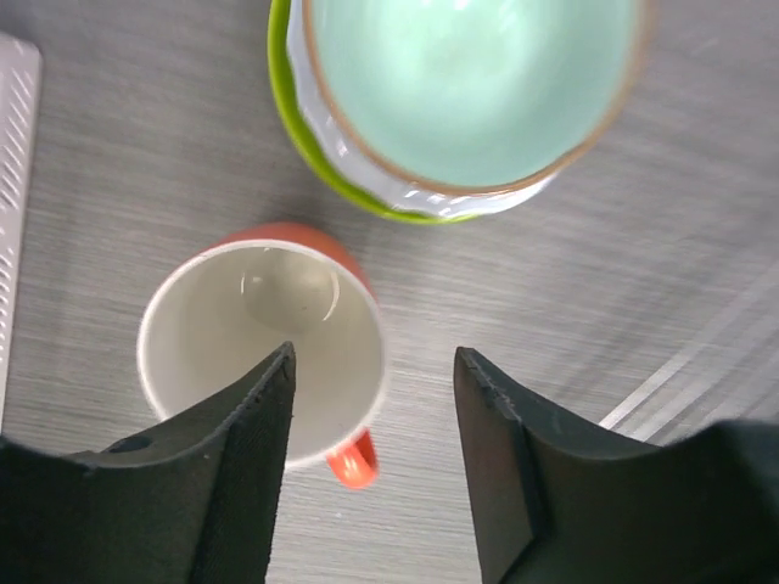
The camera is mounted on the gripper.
Query: Compute the lateral displacement of the orange handled mug at column 280, row 282 from the center of the fingertips. I need it in meters.
Result: 0.054 m to the left
Query: In a straight line, how far is the pale mint-green bowl at column 469, row 96 from the fingertips (meters)?
Result: 0.138 m
Query: can u tell if the small lime-green plate at column 282, row 84 is left or right of gripper
Result: left
Query: Approach-axis distance from fingertips to the small lime-green plate at column 282, row 84, please. I need it in meters.
Result: 0.125 m
Query: Depth to the orange handled mug at column 280, row 282, please. I need it in meters.
Result: 0.253 m
